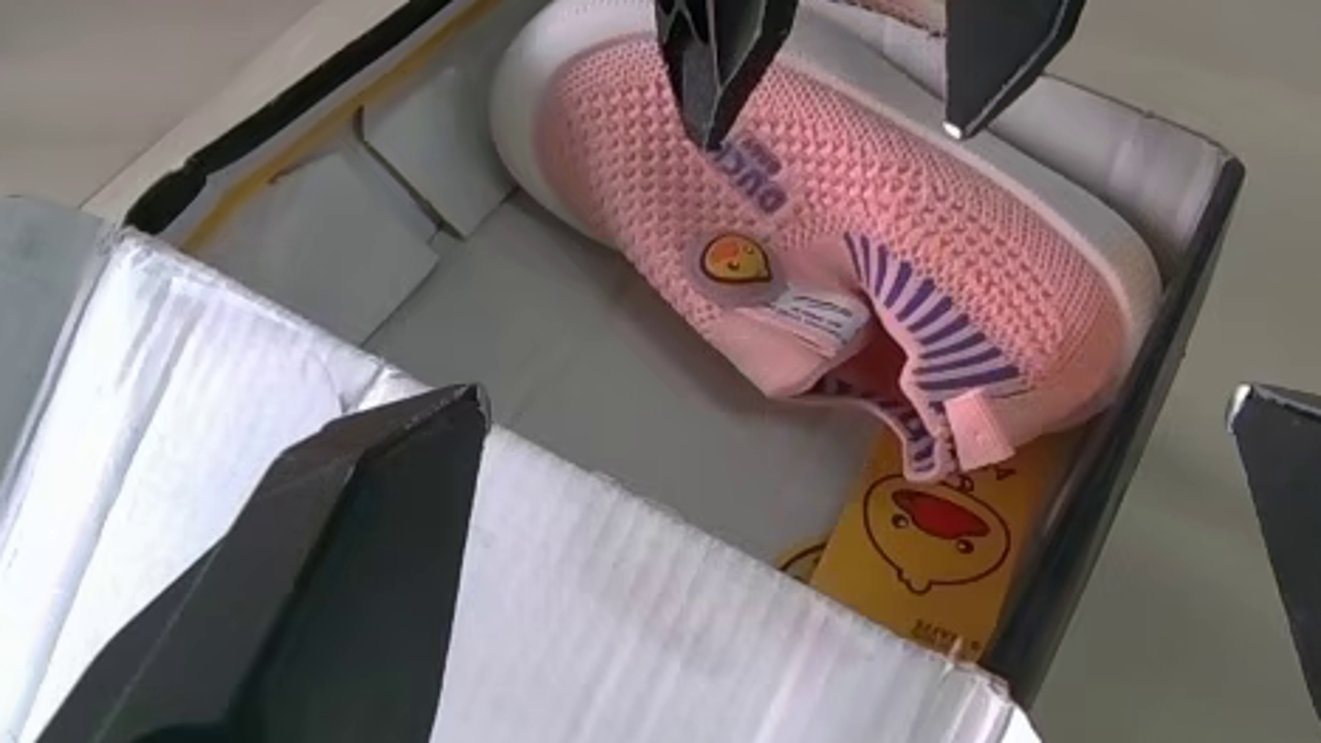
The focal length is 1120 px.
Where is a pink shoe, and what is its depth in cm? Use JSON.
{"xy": [879, 266], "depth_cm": 23.7}
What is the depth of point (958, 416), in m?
0.230
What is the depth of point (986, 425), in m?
0.228
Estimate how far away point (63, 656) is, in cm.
18.4
